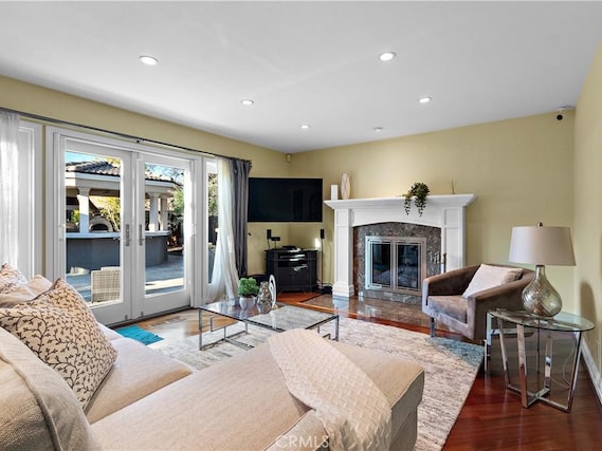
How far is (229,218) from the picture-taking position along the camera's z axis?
15.5 feet

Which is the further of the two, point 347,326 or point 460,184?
point 460,184

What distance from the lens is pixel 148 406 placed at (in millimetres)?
1135

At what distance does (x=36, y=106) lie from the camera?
3.02 meters

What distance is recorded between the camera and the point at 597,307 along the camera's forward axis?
2.37 m

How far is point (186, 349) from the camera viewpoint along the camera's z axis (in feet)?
9.75

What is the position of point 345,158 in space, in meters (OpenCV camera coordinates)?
(0.73, -1.09, 5.29)

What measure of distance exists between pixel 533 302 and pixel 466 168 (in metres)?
2.43

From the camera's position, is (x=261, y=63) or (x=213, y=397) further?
(x=261, y=63)

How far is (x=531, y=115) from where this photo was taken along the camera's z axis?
374 cm

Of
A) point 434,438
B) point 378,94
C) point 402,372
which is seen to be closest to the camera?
point 402,372

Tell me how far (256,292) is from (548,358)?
2.28m

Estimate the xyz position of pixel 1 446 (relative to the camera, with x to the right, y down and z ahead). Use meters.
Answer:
(-0.45, 0.33, 0.49)

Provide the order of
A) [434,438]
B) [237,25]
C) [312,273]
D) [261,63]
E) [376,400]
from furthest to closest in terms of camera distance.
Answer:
[312,273], [261,63], [237,25], [434,438], [376,400]

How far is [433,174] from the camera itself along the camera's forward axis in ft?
14.6

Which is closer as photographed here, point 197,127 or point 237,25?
point 237,25

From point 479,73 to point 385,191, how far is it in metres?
2.31

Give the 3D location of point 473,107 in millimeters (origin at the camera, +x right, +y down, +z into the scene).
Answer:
(1877, -1288, 3497)

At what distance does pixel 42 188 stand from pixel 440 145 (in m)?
4.59

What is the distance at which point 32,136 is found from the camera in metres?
3.03

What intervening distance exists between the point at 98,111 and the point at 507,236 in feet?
15.9

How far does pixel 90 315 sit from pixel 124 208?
8.16 feet

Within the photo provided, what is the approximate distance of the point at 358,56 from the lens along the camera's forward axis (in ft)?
8.03
